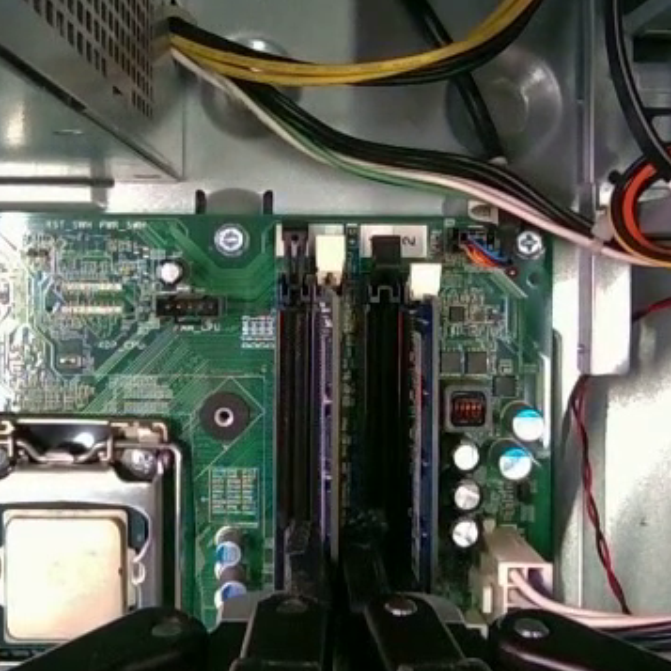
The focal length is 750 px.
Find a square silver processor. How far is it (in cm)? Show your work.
Position in the image: (64, 557)
Endpoints: (0, 576), (128, 576)
Apparent span = 128 - 0 = 128 px
Actual span ~ 3.1 cm
Distance = focal length * actual span / apparent span = 750 * 3.1 / 128 = 18.2 cm
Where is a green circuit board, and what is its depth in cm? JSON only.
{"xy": [14, 312], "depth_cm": 18.3}
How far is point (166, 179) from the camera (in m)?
0.187
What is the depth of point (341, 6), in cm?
19.2
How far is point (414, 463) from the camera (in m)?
0.165
